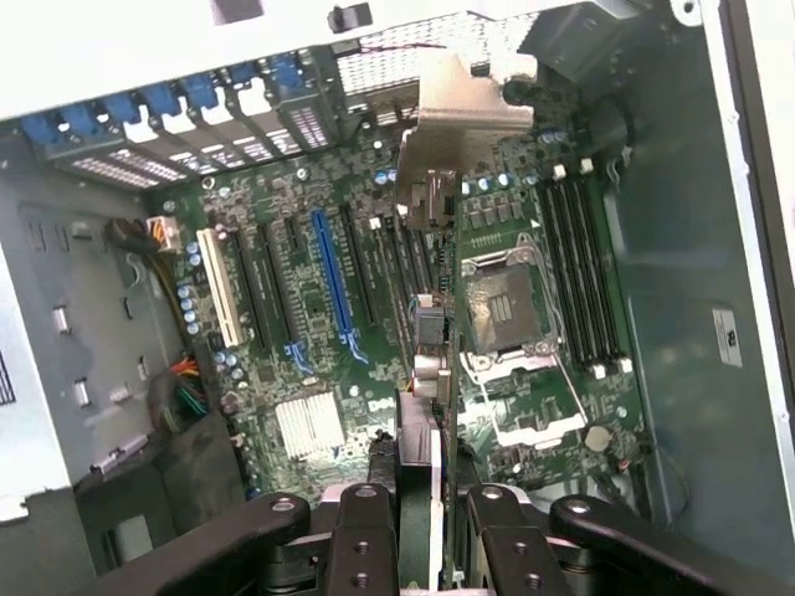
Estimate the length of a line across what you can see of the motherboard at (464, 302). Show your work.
Physical size ≈ 30.7 cm
Edge pixels: (210, 356), (613, 272)
Apparent size = √((613 − 210)² + (356 − 272)²) = 412 px
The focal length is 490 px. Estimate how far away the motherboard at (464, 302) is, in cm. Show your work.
Depth = focal length × physical size / apparent size = 490 × 30.7 / 412 = 36.5 cm
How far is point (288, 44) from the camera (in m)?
0.205
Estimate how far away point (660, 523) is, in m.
0.381
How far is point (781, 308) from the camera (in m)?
0.217
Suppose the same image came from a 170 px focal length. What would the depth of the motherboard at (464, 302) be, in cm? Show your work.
Depth = focal length × physical size / apparent size = 170 × 30.7 / 412 = 12.7 cm
